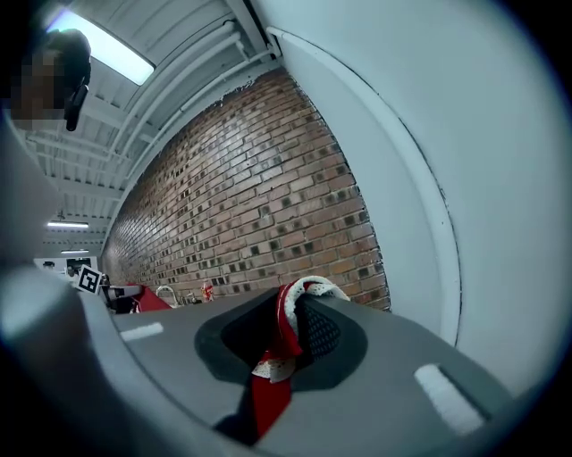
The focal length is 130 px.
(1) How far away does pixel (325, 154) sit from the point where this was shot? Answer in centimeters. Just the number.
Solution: 61.0
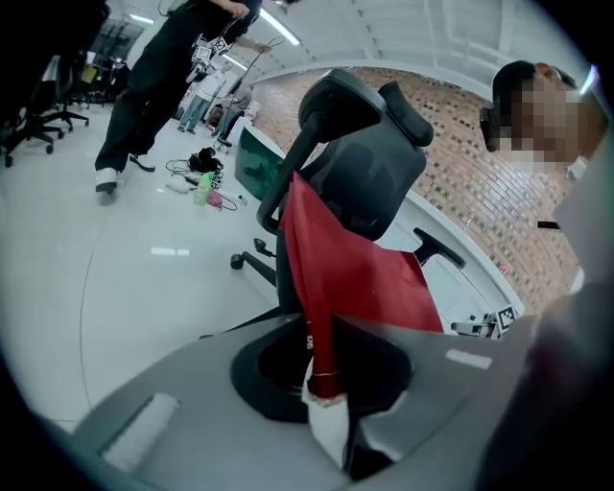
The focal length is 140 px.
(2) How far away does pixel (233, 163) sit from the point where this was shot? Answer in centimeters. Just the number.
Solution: 214.0
